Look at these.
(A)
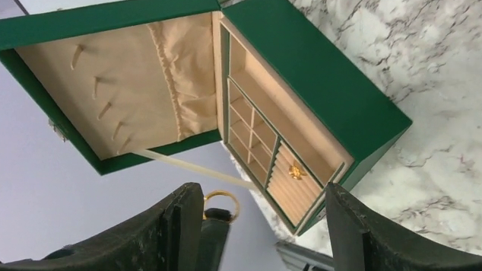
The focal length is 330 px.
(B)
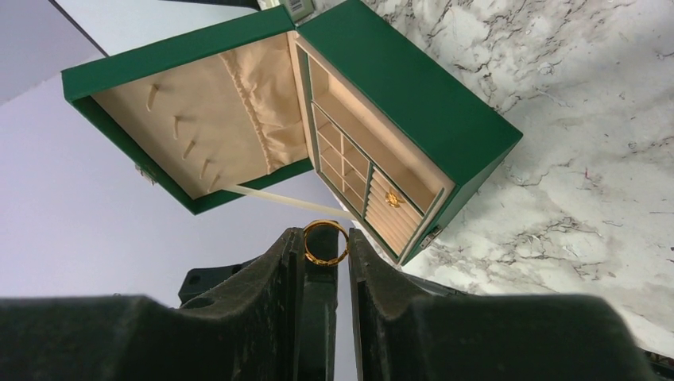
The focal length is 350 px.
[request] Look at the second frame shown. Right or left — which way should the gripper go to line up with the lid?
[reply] left
